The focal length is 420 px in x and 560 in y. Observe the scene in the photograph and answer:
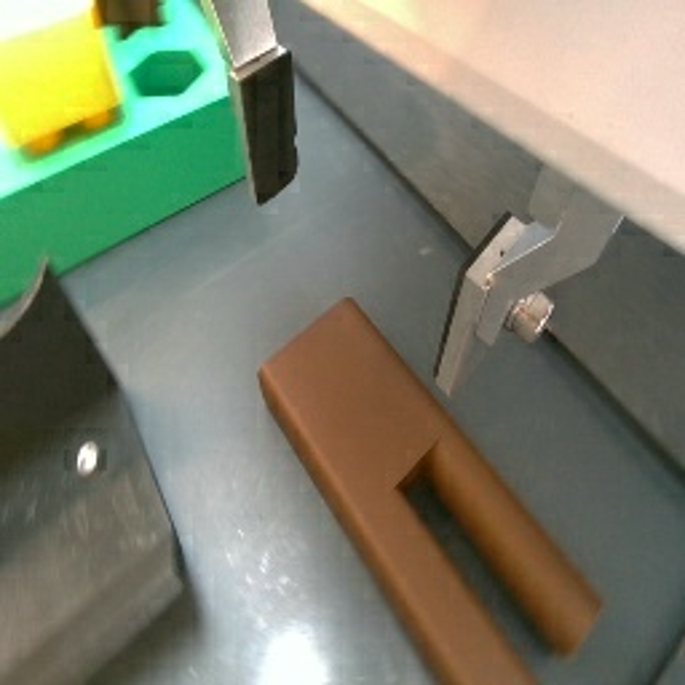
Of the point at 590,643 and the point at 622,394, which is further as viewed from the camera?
the point at 622,394

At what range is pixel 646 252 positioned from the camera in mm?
203

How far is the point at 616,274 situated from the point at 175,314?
24.3 cm

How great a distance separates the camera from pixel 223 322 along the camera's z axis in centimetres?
24.6

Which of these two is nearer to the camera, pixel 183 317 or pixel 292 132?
pixel 292 132

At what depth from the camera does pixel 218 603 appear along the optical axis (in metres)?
0.18

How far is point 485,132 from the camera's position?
0.26 meters

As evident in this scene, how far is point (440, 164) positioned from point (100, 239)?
224 mm

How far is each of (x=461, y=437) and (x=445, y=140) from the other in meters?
0.16

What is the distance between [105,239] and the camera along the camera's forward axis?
0.27 meters

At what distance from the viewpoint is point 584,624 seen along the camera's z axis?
0.498ft

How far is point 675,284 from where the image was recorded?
19.6cm

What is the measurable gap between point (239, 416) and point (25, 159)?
0.546 ft

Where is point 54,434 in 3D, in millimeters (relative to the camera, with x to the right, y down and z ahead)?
(-139, 34, 205)

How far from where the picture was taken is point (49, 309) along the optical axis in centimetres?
17.3

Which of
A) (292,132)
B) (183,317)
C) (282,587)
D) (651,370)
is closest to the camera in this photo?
(292,132)

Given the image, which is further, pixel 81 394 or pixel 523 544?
pixel 81 394

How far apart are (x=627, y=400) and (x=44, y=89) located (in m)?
0.33

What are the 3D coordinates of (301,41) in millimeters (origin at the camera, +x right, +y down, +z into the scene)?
(-29, -197, 361)

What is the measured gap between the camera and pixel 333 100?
33.7 centimetres

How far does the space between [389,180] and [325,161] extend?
5.0 cm

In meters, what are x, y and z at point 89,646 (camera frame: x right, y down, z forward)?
(-0.081, 0.076, 0.137)

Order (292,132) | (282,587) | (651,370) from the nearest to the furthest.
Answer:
(292,132) < (282,587) < (651,370)
